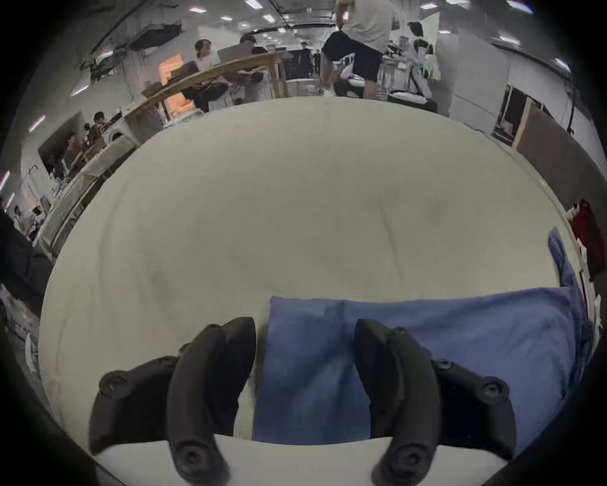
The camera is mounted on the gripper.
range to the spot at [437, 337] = 8.8 cm
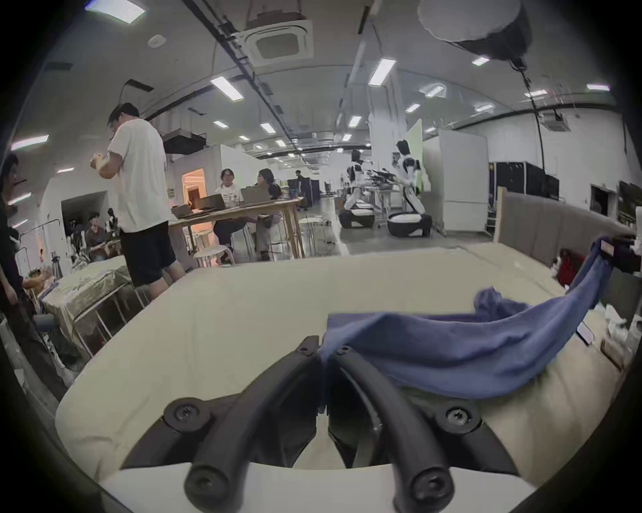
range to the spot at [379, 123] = 467.5 cm
